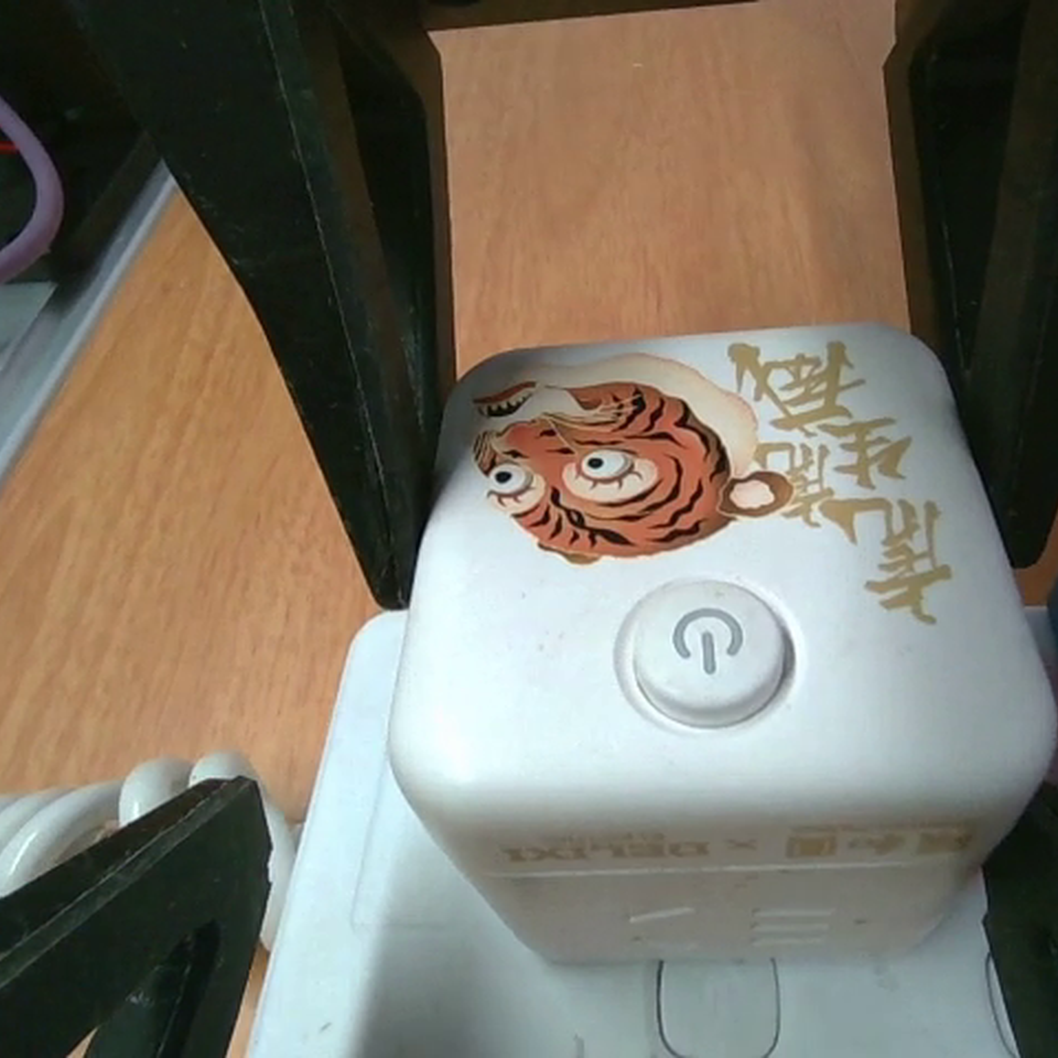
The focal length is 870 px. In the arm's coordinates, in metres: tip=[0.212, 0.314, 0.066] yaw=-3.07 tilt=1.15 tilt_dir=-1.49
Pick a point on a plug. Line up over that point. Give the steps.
Plug: pixel (721, 596)
Going straight down, the gripper lands at: (618, 829)
Offset right in the image ≈ 0.011 m
Offset up in the image ≈ 0.008 m
Image right, in the arm's axes = (cos(yaw), sin(yaw)) = (cos(-3.07), sin(-3.07)) = (-0.997, -0.072)
Image up, in the arm's axes = (-sin(yaw), cos(yaw)) = (0.072, -0.997)
Move = offset right × image right + offset up × image up = 0.011 × (-0.997, -0.072) + 0.008 × (0.072, -0.997) = (-0.010, -0.009) m
New position = tip + move = (0.212, 0.314) + (-0.010, -0.009) = (0.202, 0.305) m
Length of the move = √((-0.010)² + (-0.009)²) = 0.013 m
Lined up to begin with (within 0.02 m)? 0.013 < 0.02, so yes
